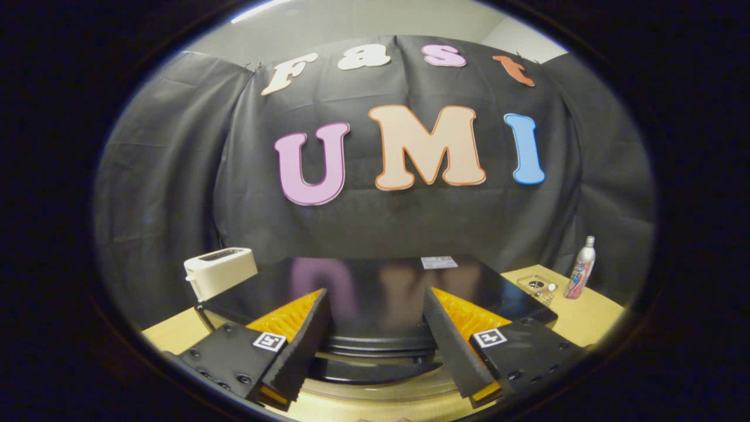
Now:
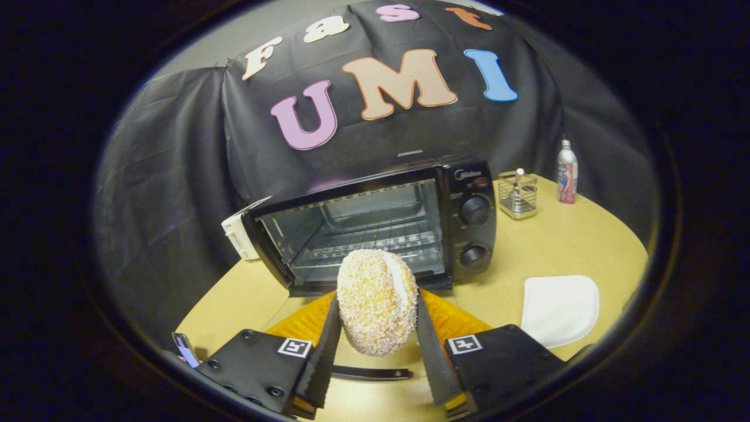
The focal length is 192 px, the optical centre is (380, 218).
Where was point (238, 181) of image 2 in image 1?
[219, 213]
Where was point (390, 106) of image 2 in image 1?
[410, 177]
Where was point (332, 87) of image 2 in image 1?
[350, 134]
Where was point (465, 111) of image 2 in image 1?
[489, 194]
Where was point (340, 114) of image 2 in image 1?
[350, 172]
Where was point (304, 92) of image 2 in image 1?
[318, 133]
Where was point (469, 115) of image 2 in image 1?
[491, 199]
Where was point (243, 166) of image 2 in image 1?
[228, 198]
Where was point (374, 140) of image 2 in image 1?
[381, 215]
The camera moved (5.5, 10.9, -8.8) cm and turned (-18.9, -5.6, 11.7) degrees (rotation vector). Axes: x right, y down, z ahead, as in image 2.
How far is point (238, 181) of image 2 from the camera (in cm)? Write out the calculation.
Match in image 1: (219, 213)
Lens distortion: too large to triangulate
Depth ≈ 75.8 cm
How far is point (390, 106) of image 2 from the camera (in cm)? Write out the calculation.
Match in image 1: (410, 177)
Lens distortion: too large to triangulate
Depth ≈ 54.5 cm
